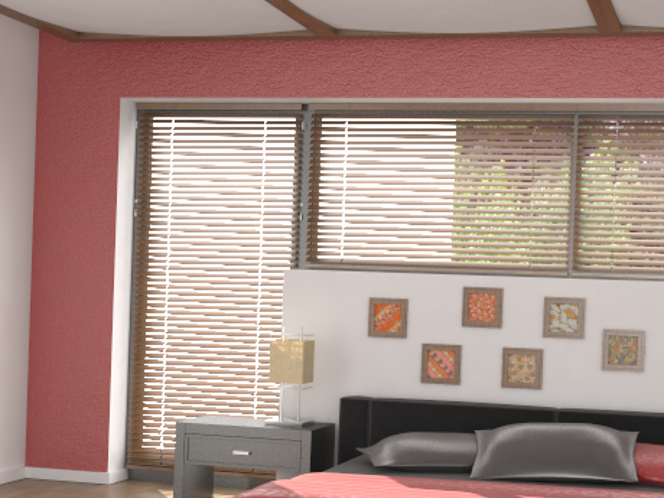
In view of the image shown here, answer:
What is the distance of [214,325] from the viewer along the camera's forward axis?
278 inches

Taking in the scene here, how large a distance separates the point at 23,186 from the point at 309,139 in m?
1.58

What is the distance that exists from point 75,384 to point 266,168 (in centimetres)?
158

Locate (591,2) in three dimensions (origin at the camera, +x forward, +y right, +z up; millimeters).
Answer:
(5437, 1101, 1047)

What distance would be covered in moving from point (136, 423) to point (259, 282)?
41.9 inches

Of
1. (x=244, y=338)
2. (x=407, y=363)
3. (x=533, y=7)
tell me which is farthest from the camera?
(x=244, y=338)

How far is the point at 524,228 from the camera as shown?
6639 millimetres

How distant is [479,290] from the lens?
6.34 metres

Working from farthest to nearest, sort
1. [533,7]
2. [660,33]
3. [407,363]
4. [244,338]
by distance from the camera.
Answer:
1. [244,338]
2. [407,363]
3. [660,33]
4. [533,7]

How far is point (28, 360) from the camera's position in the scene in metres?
7.17

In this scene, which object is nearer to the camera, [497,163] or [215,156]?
[497,163]

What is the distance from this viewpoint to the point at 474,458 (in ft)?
18.4

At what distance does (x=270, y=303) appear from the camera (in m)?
6.96

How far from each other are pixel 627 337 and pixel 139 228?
2.77m

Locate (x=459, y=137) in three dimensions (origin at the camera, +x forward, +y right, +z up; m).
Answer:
(6.69, 0.67, 0.58)

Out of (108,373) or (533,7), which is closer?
(533,7)

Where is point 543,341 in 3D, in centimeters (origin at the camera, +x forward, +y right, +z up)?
(625, 104, -46)

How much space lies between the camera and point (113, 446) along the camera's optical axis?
7.06m

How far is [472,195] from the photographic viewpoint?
6.68 meters

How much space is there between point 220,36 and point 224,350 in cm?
171

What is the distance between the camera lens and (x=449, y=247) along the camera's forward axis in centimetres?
675

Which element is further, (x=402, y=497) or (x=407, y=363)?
(x=407, y=363)

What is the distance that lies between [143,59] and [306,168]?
1.06 metres
